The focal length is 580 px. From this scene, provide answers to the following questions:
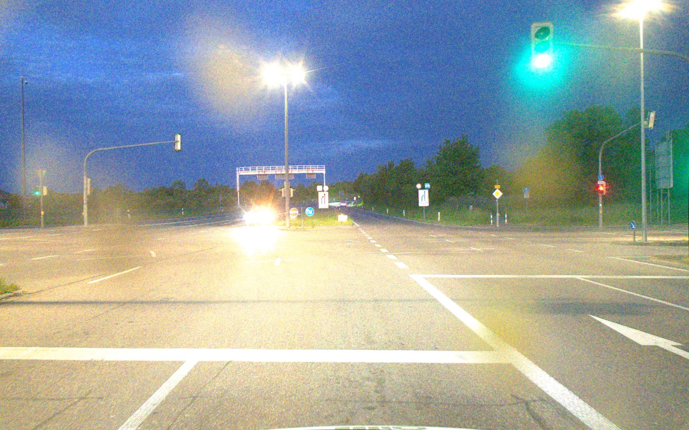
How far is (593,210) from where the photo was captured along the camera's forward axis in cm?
4741

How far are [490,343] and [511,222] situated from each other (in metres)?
46.7

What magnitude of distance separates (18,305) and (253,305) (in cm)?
371

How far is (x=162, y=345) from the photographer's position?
259 inches

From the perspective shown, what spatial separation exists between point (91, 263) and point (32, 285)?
520cm

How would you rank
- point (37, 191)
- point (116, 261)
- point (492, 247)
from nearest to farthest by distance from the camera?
point (116, 261), point (492, 247), point (37, 191)

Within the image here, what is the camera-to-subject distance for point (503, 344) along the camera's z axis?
6.73m

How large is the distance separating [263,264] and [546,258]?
892cm

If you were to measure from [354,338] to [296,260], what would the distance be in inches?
422

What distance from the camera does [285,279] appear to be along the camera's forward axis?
12.8 metres

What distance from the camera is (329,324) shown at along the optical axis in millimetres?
7722

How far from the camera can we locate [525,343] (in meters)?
6.71

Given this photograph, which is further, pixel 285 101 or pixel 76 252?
pixel 285 101

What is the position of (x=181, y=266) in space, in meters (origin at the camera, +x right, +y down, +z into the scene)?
(-4.53, 1.41, 15.62)

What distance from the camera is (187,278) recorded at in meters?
13.0

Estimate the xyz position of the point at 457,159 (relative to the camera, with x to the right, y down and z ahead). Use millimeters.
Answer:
(12981, -6015, 70084)

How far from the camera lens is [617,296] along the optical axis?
10338 mm

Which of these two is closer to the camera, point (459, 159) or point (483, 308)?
point (483, 308)

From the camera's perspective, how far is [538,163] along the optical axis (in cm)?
6144

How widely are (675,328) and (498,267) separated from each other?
8079 mm

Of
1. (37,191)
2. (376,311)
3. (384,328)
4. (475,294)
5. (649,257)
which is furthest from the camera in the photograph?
(37,191)

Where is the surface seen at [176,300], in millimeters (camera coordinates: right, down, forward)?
(-2929, 1433, 9770)
